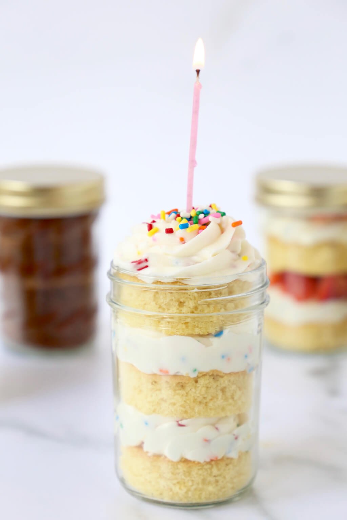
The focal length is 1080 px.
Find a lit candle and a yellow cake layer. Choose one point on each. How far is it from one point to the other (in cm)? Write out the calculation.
Lit candle: at (194, 119), depth ~ 51.4 cm
Yellow cake layer: at (181, 306), depth ~ 50.7 cm
Gap across the image ~ 8.9 cm
Depth gap = 51.4 - 50.7 = 0.7 cm
Distance = sqrt(gap across the image**2 + depth gap**2) = sqrt(8.9**2 + 0.7**2) = 8.9 cm
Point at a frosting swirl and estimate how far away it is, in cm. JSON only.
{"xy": [187, 247], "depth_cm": 50.9}
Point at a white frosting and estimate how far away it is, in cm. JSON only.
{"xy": [188, 350], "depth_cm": 50.7}
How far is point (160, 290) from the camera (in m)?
0.508
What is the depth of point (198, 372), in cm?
50.9
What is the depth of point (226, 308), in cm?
51.3
